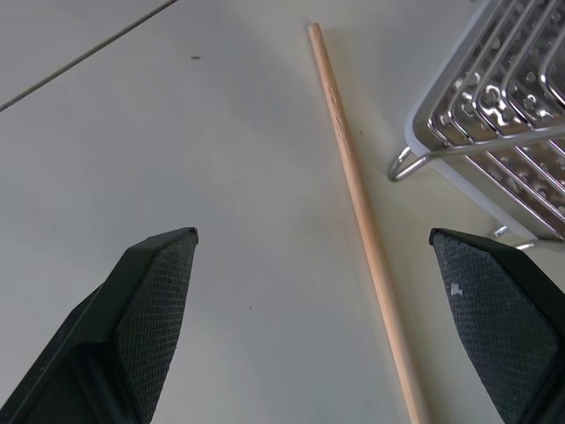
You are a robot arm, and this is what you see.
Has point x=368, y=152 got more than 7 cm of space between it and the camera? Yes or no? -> yes
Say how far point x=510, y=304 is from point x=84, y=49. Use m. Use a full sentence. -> The straight-line distance between point x=510, y=304 and point x=84, y=49 is 0.150 m.
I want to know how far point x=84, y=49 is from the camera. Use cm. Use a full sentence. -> The estimated depth of point x=84, y=49 from the camera is 12.5 cm.
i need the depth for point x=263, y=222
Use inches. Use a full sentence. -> Seen from the camera, point x=263, y=222 lies at a depth of 5.2 in.
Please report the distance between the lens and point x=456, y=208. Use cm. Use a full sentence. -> The depth of point x=456, y=208 is 14.3 cm.
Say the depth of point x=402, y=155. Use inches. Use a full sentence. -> The camera is separated from point x=402, y=155 by 5.5 in.
